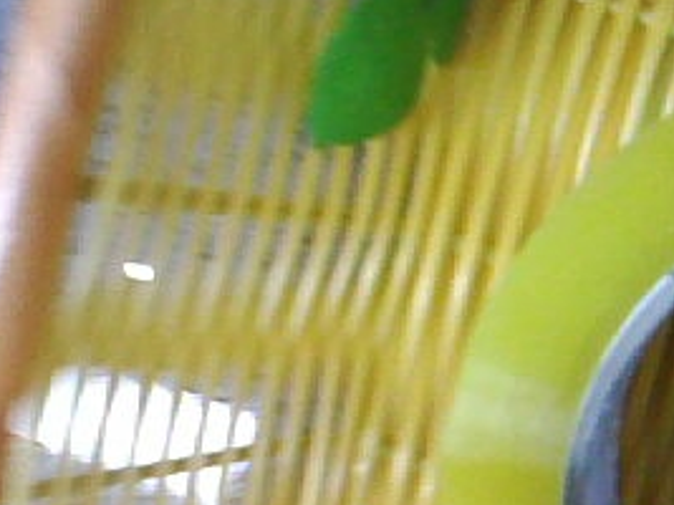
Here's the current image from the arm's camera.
Prompt: From the camera's point of view, is pixel (x=581, y=382) or pixel (x=127, y=8) farther away?
Response: pixel (x=127, y=8)

Prompt: Can you tell how much farther the camera is from pixel (x=220, y=31) than from pixel (x=612, y=367)? In mm, please.
Response: 42

Prompt: How far is pixel (x=59, y=475) from where the picture was taken? In mm, please.
Response: 182

Prompt: Camera-to-pixel (x=490, y=152) range? In mm, please.
Response: 206

